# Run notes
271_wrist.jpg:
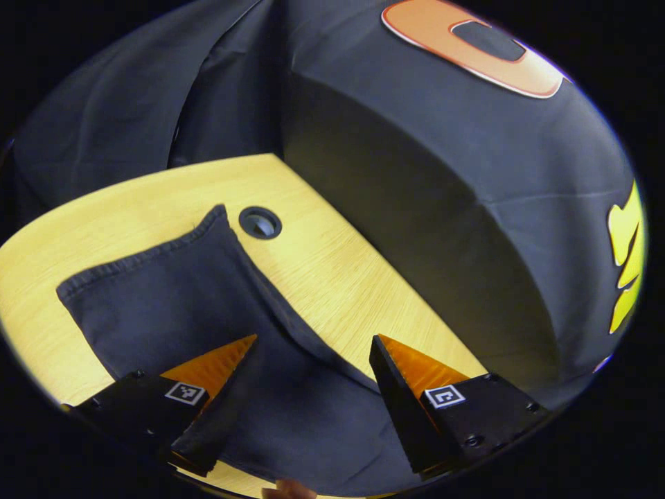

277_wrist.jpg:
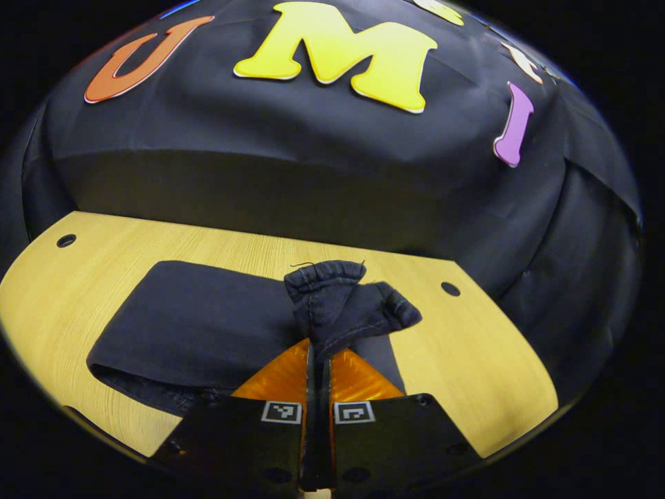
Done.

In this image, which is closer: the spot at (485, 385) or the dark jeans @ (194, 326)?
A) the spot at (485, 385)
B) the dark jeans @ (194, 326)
B
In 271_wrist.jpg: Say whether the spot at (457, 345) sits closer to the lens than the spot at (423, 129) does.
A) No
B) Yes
A
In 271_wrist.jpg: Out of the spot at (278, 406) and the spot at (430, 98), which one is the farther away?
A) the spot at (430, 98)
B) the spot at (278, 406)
A
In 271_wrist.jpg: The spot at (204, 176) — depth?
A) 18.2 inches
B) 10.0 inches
B
